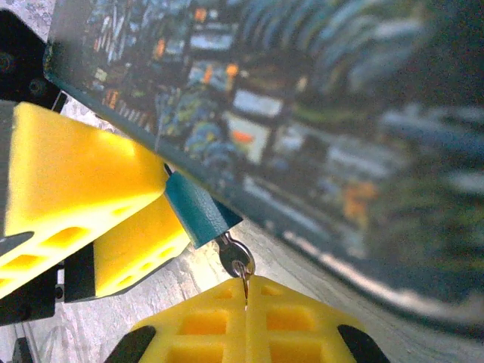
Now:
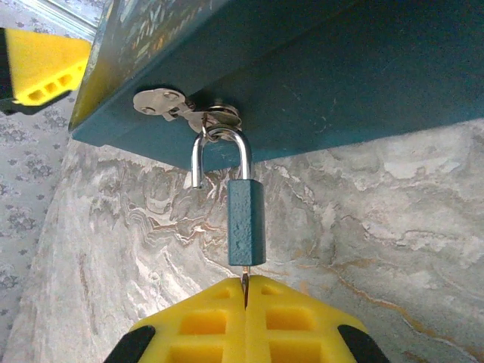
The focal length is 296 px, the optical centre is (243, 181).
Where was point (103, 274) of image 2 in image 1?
hidden
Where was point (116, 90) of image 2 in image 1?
moved
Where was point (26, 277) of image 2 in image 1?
hidden
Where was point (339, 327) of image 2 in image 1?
on the gripper
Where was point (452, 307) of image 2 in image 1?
out of view
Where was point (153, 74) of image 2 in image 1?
moved
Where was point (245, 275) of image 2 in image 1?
on the gripper
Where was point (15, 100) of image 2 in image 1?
out of view
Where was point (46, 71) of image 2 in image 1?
out of view
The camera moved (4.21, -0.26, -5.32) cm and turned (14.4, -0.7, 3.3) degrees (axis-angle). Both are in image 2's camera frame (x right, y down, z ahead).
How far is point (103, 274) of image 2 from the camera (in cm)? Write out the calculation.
Match in image 1: hidden, so can't triangulate
Depth by eye: about 26.5 cm
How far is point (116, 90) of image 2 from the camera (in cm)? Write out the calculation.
Match in image 1: it moved, so can't triangulate
Depth by eye: about 9.1 cm
